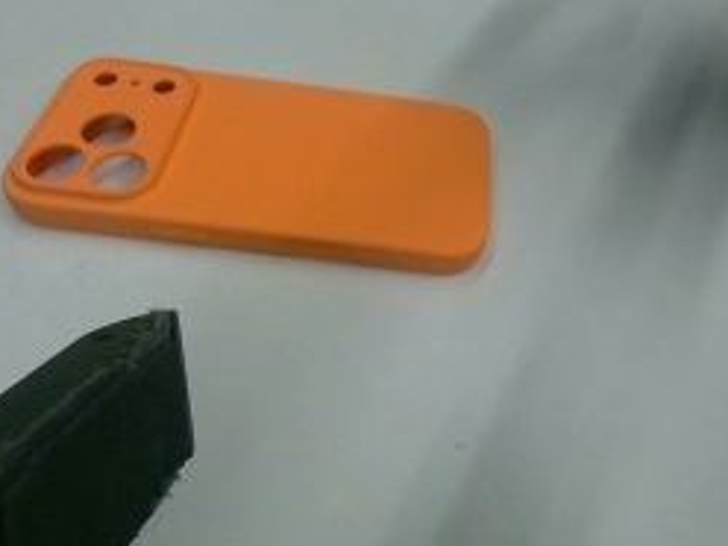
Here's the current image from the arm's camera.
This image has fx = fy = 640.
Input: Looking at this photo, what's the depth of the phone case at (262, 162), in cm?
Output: 21.9 cm.
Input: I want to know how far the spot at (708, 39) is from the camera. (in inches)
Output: 11.8 in, roughly.
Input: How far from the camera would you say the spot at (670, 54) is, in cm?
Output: 29.1 cm or so.
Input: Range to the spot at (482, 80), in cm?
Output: Maybe 27.1 cm.
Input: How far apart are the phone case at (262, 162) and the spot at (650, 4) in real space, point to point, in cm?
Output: It comes to 23.0 cm.
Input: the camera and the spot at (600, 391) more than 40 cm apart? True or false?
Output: false
